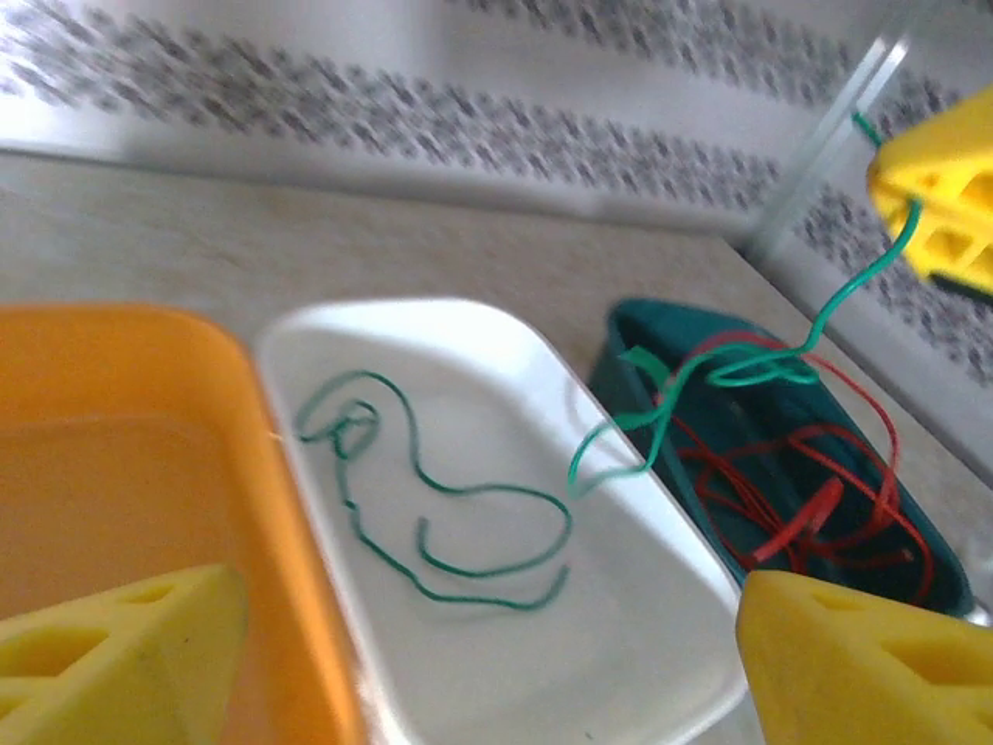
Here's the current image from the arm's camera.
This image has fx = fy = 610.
Input: If this photo were printed mirror-reversed across a two-page spread, which page would the orange tray at pixel [143, 469] be on, left or right?
a: right b: left
Output: a: right
Input: To tow the teal tray at pixel [730, 418] further from the centre of the photo, which side of it should the rope be tied to, left or right?
a: right b: left
Output: a: right
